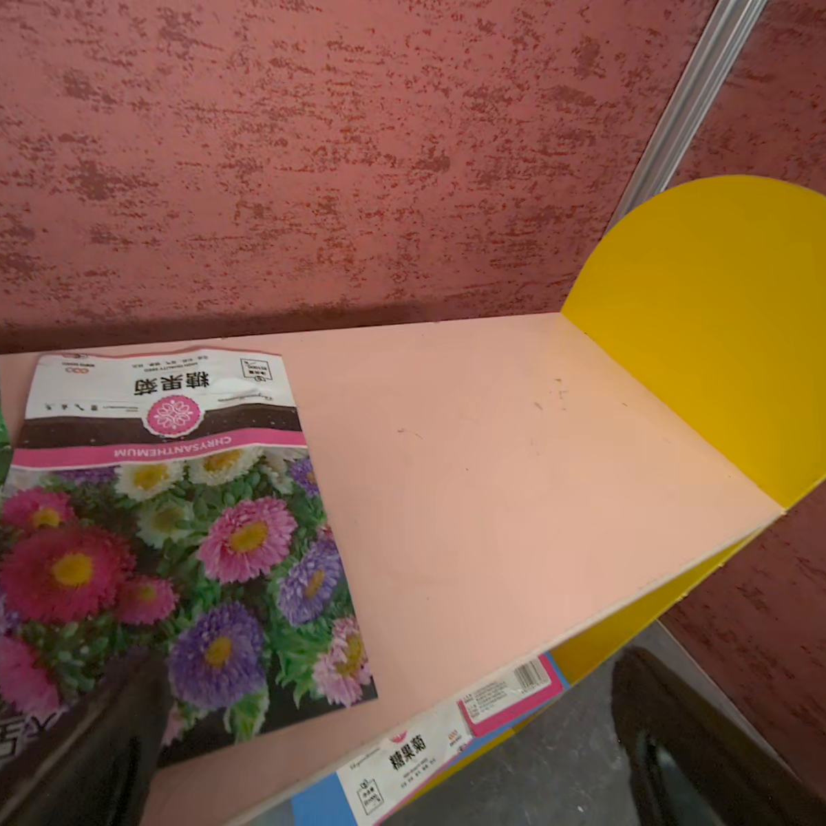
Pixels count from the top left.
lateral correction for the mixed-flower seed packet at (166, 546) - Left.
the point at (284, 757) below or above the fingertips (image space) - Below.
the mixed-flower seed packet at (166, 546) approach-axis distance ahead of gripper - 6.4 centimeters.
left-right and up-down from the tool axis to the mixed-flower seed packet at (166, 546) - Left 7.9 centimeters; down 2.7 centimeters.
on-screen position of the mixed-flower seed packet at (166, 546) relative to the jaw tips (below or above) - Above.
